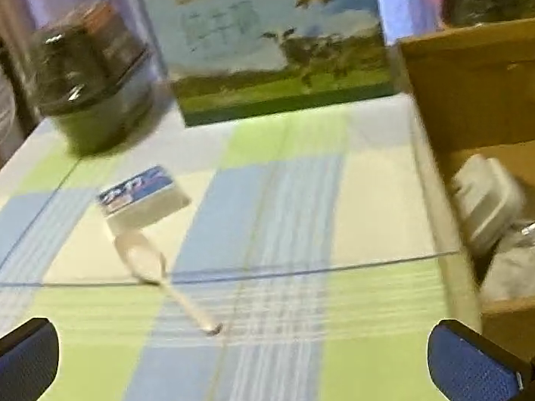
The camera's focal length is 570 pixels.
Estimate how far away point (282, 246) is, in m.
0.509
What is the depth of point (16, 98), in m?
1.795
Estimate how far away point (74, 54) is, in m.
0.681
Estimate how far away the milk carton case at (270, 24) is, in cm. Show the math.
Actual size ~ 27.3 cm
Edge pixels: (157, 46), (378, 5)
Size in the image = sqrt((378 - 157)**2 + (46 - 5)**2) = 225 px
Depth = focal length * actual size / size in the image = 570 * 27.3 / 225 = 69.2 cm
